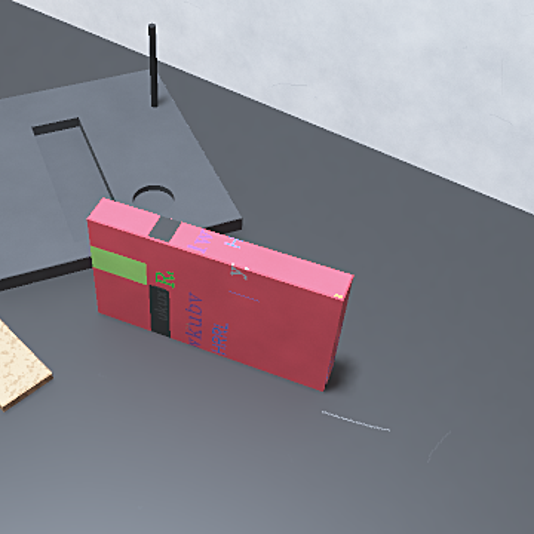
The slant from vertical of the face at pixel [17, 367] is 90 degrees.
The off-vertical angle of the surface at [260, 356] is 0 degrees.
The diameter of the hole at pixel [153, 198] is 1.1 in.
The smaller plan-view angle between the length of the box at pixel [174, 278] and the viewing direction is 75 degrees.
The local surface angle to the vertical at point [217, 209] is 90 degrees.
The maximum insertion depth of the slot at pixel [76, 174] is 0.3 in.
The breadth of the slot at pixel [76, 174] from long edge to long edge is 1.4 in.
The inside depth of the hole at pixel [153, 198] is 0.2 in.
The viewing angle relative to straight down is 43 degrees.
